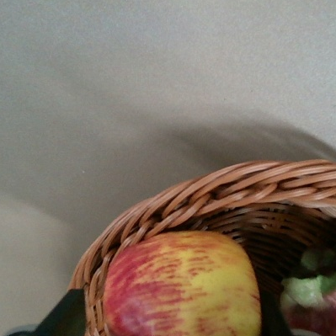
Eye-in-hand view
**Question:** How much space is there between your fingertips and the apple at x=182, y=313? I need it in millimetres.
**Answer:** 62 mm

